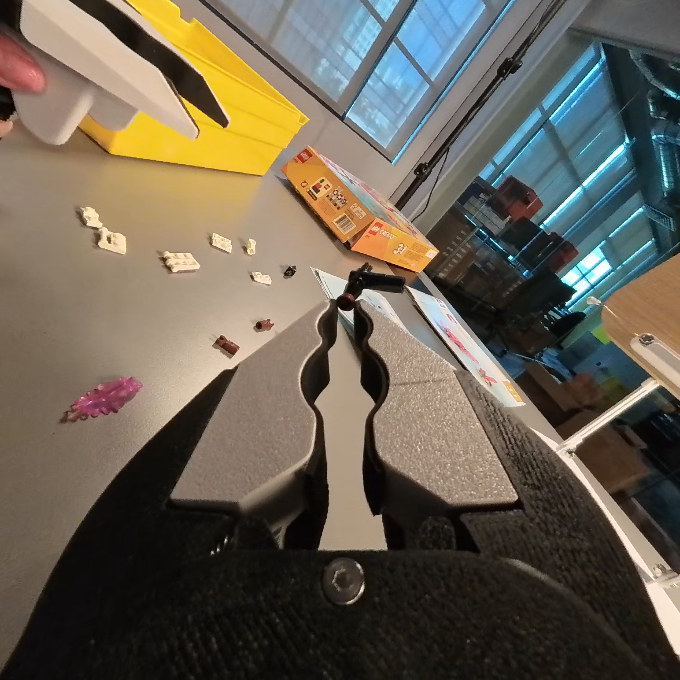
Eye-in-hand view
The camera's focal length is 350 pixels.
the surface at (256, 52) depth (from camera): 98.3 in
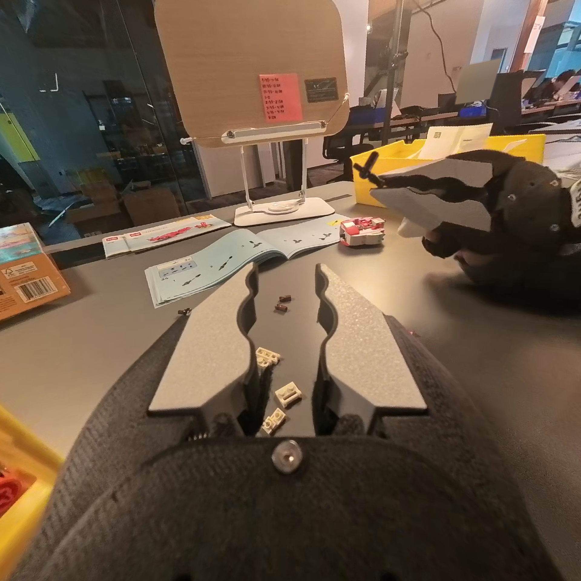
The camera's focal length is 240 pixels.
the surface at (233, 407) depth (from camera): 2.7 in
